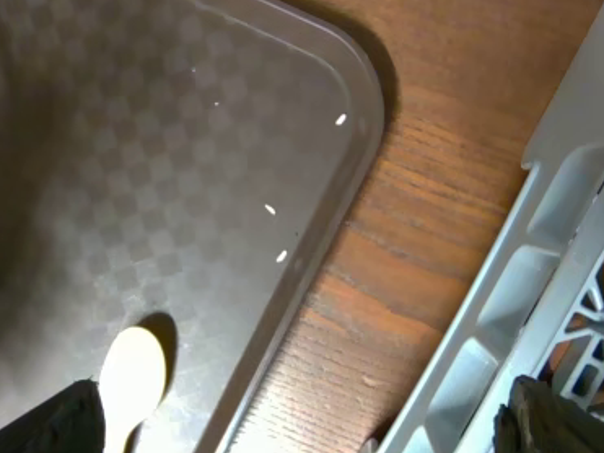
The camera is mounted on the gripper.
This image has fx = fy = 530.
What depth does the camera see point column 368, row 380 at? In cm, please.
About 26.9 cm

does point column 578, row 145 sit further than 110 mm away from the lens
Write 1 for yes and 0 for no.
1

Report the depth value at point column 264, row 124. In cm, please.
About 27.0 cm

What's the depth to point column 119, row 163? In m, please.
About 0.279 m

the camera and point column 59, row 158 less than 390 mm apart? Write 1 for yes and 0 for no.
1

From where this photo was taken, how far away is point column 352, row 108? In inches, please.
About 10.4 in

